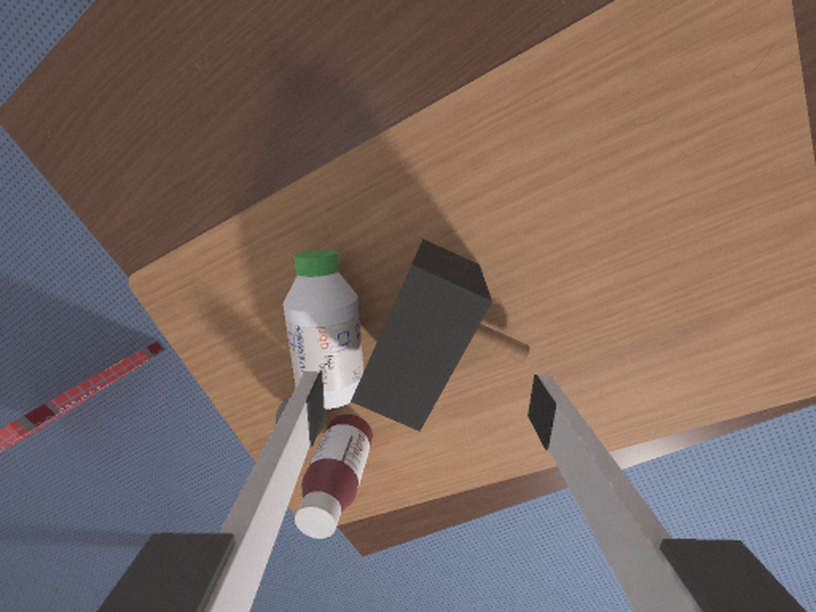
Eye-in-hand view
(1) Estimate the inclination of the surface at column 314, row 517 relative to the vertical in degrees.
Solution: 89°
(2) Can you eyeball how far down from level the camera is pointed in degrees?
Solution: 69°
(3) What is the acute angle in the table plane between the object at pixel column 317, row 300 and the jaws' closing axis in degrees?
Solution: 87°
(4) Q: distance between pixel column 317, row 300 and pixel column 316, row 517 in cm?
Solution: 15.2 centimetres
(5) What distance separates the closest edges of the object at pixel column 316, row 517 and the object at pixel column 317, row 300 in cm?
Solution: 4.4 centimetres
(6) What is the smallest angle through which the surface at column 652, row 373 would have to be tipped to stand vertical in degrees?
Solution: 90°
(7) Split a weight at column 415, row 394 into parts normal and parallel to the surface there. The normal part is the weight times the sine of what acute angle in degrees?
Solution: 90°
